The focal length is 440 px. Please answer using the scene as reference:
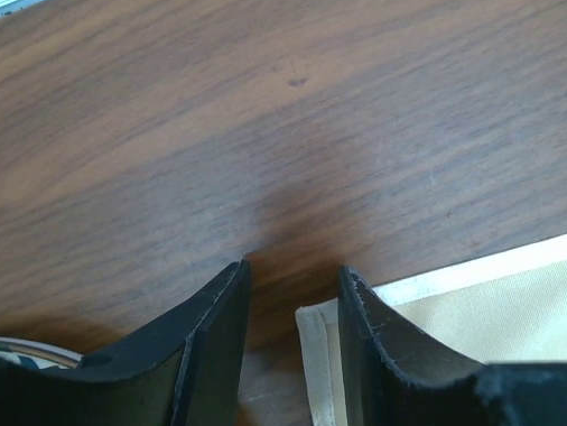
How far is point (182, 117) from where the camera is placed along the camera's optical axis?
0.506 ft

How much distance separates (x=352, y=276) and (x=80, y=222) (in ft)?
0.33

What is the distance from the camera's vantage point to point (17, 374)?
39mm

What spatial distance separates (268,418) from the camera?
158 mm

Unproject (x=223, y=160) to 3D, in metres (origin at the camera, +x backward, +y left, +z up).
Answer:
(-0.154, 0.021, 0.018)

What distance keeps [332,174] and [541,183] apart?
7.2cm

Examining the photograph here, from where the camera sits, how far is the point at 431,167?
0.15 metres

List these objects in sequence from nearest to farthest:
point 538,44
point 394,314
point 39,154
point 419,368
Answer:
1. point 419,368
2. point 394,314
3. point 538,44
4. point 39,154

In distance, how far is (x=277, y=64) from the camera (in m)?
0.15

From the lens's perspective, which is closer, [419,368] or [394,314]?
[419,368]

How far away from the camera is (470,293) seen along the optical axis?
0.15 metres

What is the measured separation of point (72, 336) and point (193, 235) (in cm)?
5.8

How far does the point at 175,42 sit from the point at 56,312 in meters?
0.10

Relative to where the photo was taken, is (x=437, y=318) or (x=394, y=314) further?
(x=437, y=318)

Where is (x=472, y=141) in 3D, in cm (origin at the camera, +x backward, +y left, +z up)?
(-14.4, -6.5, 2.4)

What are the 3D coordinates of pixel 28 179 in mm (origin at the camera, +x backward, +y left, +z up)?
(-161, 91, 12)

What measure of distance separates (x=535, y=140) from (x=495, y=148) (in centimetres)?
1.4

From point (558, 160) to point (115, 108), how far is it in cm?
15.4

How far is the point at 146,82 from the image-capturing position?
155mm

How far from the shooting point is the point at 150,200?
15.7cm

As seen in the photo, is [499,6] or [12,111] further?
[12,111]

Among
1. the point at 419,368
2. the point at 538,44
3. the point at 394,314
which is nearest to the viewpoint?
the point at 419,368

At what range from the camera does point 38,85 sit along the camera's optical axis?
159mm
